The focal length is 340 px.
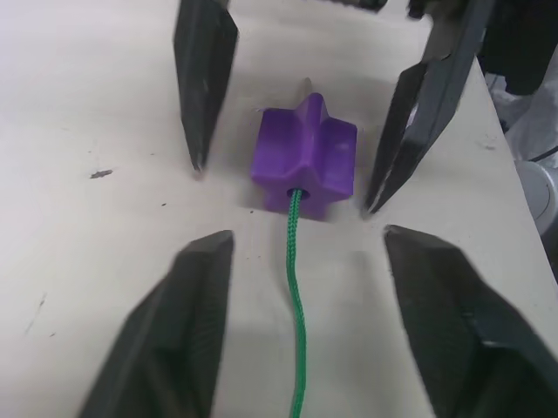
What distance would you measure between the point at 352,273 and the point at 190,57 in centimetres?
8.5

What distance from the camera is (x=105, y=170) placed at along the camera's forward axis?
0.399ft

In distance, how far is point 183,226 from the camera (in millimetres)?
114

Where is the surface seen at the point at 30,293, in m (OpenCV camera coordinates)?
(-0.073, 0.025, 0.100)

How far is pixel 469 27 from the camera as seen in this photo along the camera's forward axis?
0.094 m

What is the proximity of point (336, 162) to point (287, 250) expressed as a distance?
0.103ft

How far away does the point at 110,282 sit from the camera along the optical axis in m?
0.103

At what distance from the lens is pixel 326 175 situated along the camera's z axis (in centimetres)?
10.1

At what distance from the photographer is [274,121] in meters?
0.107

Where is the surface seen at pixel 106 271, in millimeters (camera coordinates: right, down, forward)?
(-53, 19, 105)

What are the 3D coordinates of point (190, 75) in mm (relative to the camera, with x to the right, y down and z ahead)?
(-28, -42, 108)

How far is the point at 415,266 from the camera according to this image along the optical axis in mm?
79

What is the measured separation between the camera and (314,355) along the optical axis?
0.096m

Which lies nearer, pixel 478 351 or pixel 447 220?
pixel 478 351

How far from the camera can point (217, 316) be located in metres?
0.074

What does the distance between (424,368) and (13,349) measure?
106 mm

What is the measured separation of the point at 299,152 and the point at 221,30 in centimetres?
4.9

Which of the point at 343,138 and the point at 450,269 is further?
the point at 343,138

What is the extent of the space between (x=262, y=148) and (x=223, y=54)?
3.9 cm

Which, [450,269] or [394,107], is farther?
[394,107]

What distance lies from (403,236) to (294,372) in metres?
0.047
